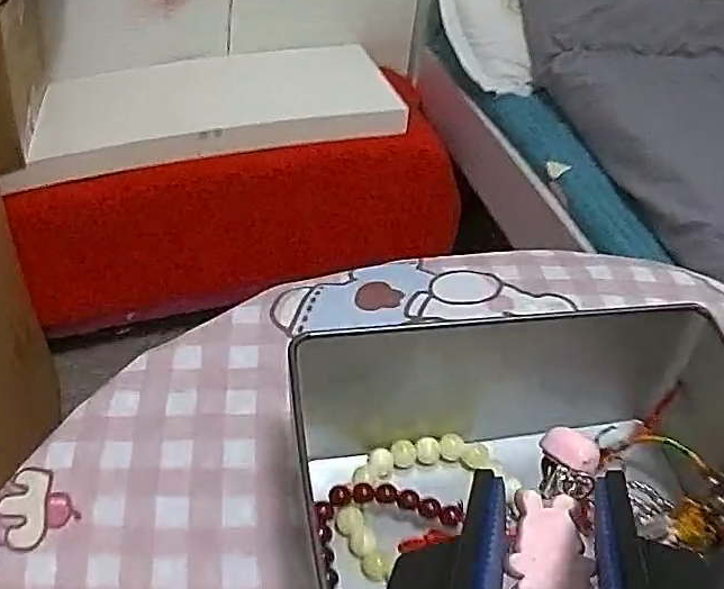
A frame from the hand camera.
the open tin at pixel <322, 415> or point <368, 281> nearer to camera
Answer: The open tin at pixel <322, 415>.
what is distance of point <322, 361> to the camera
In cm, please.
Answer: About 20.8 centimeters.
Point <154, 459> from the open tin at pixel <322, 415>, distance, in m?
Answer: About 0.071 meters.
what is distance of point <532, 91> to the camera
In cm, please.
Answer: About 109.1 centimeters.
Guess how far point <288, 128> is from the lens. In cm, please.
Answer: About 108.0 centimeters.
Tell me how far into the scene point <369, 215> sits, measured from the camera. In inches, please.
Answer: About 46.1 inches.
